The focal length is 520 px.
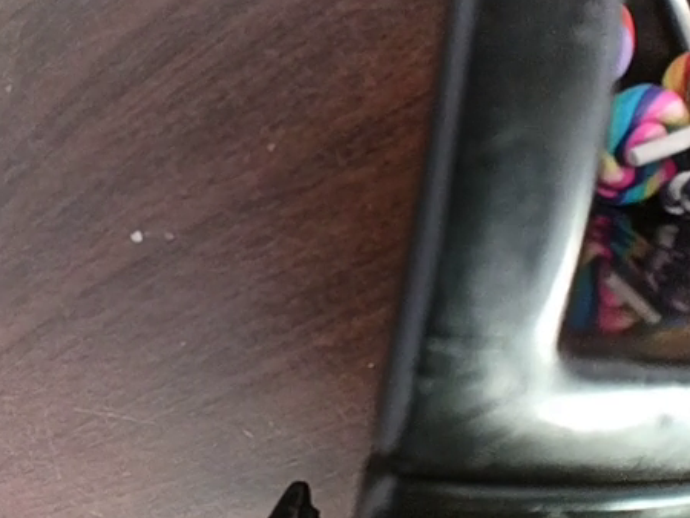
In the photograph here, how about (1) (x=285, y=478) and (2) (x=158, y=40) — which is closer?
(2) (x=158, y=40)

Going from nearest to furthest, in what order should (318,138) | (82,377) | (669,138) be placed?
(669,138) → (318,138) → (82,377)

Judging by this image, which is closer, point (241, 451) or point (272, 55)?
point (272, 55)

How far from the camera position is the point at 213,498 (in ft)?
0.44

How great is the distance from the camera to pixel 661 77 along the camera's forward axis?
0.09m

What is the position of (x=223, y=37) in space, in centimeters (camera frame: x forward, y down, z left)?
(9.8, -4.5, 2.5)

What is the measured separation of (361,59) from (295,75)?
0.045 ft

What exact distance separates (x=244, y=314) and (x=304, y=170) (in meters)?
0.04

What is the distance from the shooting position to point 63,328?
11.9cm

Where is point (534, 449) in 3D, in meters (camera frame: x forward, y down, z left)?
(0.043, 0.018, -0.017)

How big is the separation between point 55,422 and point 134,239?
0.214 feet

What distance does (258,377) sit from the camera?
0.12m

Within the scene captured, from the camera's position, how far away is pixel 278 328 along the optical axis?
0.12 m

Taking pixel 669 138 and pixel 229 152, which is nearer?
pixel 669 138

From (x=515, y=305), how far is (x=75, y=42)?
10.8 cm

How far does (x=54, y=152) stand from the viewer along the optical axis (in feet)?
0.35

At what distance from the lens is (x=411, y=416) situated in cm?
4.3

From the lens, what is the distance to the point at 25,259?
4.51 inches

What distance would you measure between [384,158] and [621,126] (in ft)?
0.16

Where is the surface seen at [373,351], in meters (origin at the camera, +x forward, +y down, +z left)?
(0.117, 0.021, -0.006)

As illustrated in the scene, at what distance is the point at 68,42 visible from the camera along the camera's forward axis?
0.10 m

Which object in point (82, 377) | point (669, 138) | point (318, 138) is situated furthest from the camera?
point (82, 377)

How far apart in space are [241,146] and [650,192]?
0.08 m
